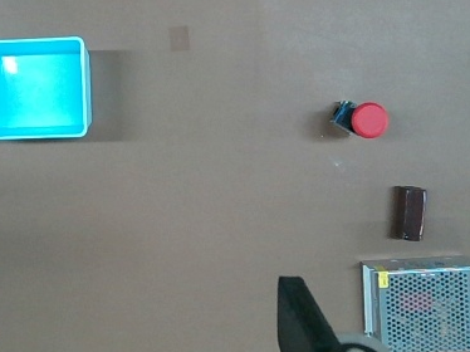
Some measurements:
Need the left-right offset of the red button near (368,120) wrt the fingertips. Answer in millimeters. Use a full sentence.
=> Compared with the fingertips, the red button near (368,120) sits off to the side by 228 millimeters right.
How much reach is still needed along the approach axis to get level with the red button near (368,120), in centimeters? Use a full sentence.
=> In the pointing direction, the distance still to close between the jaws and the red button near (368,120) is 36.6 centimeters.
